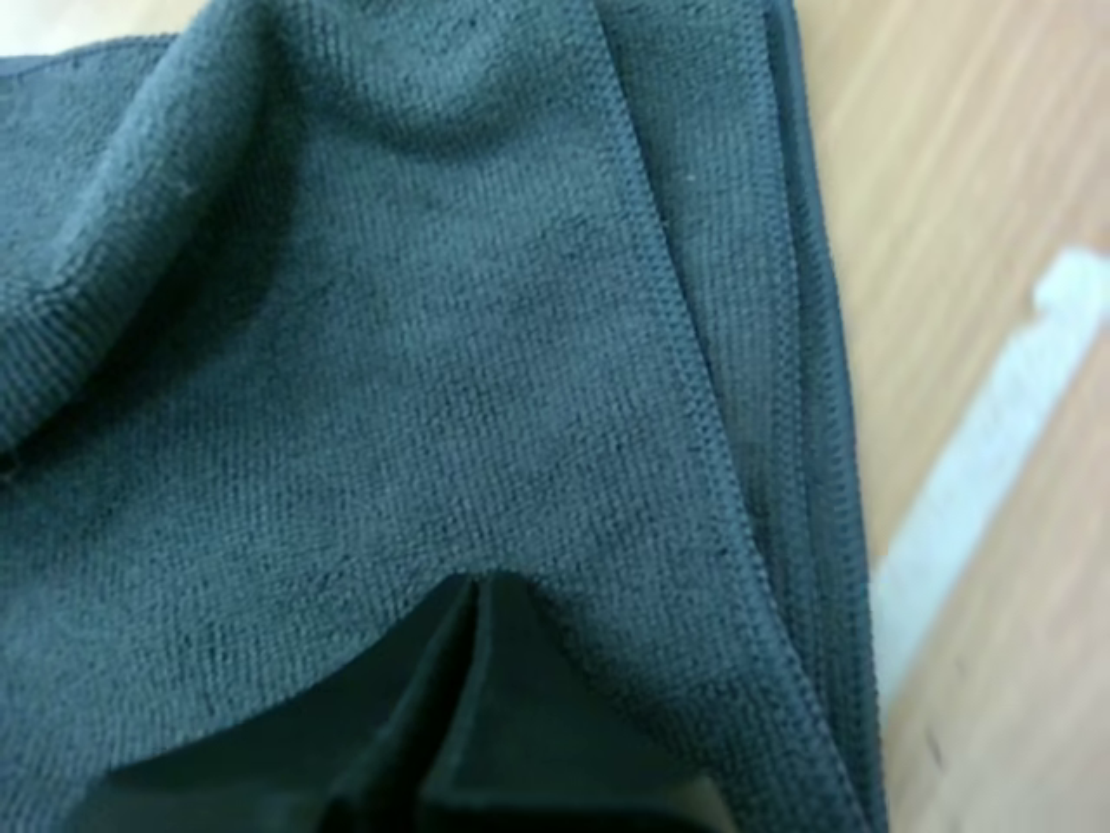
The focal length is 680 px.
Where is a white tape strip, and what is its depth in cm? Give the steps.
Pixel: (972, 504)
Endpoints: (939, 458), (1005, 495)
Size in the image = sqrt((1005 - 939)**2 + (495 - 458)**2) = 76 px
Physical size ~ 1.2 cm
Depth = focal length * physical size / size in the image = 680 * 1.2 / 76 = 10.7 cm
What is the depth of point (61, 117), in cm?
14.7
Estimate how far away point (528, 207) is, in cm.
12.8
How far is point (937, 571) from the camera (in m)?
0.113
